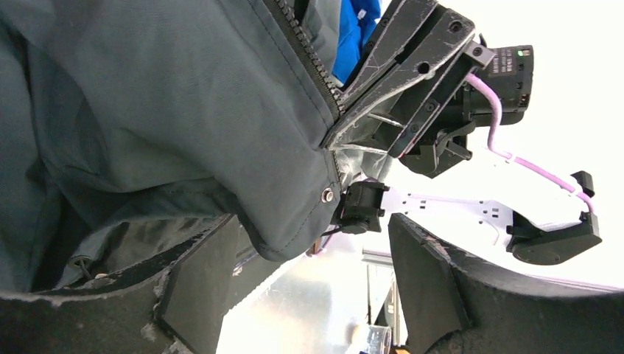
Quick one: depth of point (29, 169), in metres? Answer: The camera is 0.205m from point (29, 169).
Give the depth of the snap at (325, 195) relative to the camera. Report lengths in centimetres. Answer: 21.1cm from the camera.
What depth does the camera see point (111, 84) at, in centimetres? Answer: Somewhere near 15.1cm.
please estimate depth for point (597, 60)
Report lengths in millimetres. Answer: Roughly 616mm from the viewpoint.
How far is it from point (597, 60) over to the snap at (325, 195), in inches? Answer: It's about 28.8in.
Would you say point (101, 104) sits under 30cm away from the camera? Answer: Yes.
